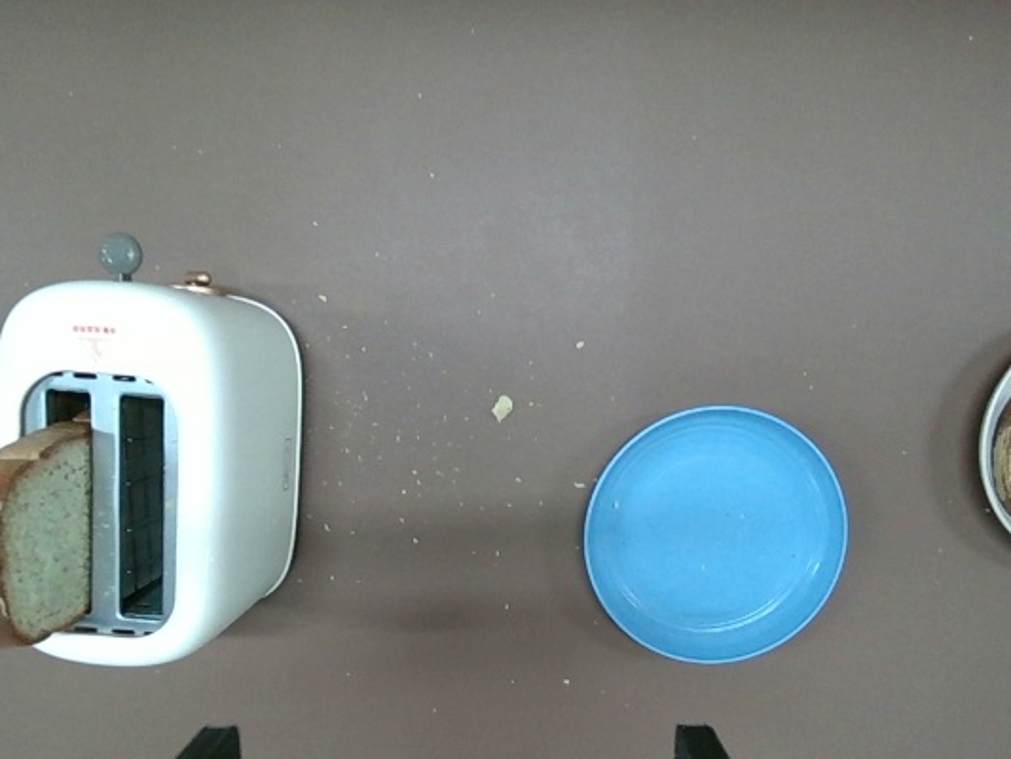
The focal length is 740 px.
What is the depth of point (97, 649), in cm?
41.8
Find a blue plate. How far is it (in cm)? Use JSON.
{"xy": [717, 511], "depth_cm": 56.8}
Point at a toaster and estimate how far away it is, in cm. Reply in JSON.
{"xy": [183, 370], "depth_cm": 40.1}
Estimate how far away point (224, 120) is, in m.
0.536
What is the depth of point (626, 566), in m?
0.572
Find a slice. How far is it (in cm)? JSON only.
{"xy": [27, 498], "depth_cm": 35.9}
